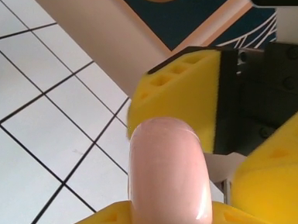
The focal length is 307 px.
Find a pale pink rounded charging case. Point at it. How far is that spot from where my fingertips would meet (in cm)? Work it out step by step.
Where the fingertips would meet: at (170, 219), depth ≈ 9.4 cm
Pale pink rounded charging case: at (168, 161), depth ≈ 7.3 cm
Forward = object depth − fingertip depth = 7.3 − 9.4 = -2.1 cm
Right of the fingertips ≈ -0.1 cm
Down from the fingertips ≈ -2.1 cm
Straight-line distance = √(forward² + right² + down²) = √((-2.1)² + (-0.1)² + (-2.1)²) = 3.0 cm
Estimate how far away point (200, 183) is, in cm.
7.4
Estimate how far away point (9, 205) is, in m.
0.293
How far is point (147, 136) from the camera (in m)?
0.080
